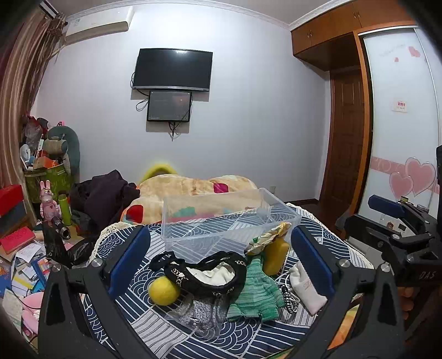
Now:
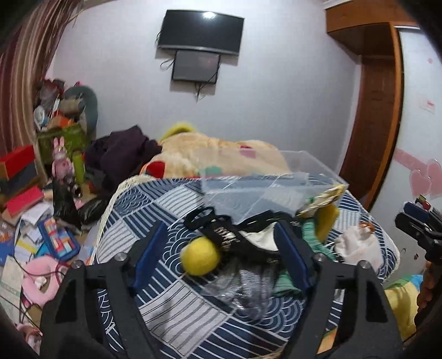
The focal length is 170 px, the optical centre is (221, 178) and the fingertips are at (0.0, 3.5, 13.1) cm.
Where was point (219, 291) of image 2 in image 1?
[180, 317]
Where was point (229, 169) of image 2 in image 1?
[201, 209]
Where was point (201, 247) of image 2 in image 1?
[162, 283]
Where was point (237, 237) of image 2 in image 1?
[186, 276]
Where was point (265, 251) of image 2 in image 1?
[210, 287]
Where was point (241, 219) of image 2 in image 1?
[201, 259]
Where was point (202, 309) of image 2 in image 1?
[168, 331]
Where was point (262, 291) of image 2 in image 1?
[212, 317]
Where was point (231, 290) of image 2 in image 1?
[188, 316]
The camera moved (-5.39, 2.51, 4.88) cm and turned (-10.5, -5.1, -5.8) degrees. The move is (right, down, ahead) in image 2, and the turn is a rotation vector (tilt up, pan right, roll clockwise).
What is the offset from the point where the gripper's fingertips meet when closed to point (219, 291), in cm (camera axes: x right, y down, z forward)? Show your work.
In image 1: (180, 317)
Lens distortion: too large to triangulate
Depth by eye ≈ 14.8 cm
Right of the camera ≈ -0.2 cm
Down from the camera ≈ 11.7 cm
Offset = (right, down, depth) - fingertips = (-0.2, 11.7, 14.8) - (0.0, 3.5, 13.1) = (-0.2, 8.2, 1.7) cm
Between the fingers? no
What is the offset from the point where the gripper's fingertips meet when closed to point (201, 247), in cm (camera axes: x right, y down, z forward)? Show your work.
In image 1: (162, 283)
Lens distortion: too large to triangulate
Depth by eye ≈ 16.8 cm
Right of the camera ≈ -2.1 cm
Down from the camera ≈ 7.2 cm
Offset = (right, down, depth) - fingertips = (-2.1, 7.2, 16.8) - (0.0, 3.5, 13.1) = (-2.1, 3.7, 3.7) cm
Between the fingers? no
